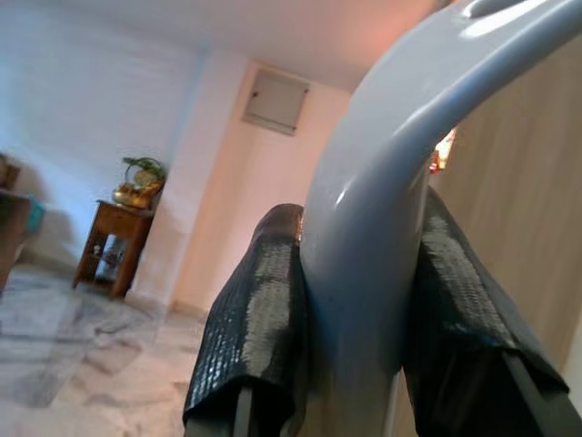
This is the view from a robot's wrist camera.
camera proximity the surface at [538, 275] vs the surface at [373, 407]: the surface at [373, 407]
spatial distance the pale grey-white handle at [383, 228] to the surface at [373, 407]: 3.9 centimeters
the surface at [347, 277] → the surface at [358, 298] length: 0.4 centimeters
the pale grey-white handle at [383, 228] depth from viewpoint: 5.8 centimeters
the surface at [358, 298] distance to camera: 6.2 centimeters
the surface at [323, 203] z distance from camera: 6.3 centimeters
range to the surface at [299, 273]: 6.6 centimeters
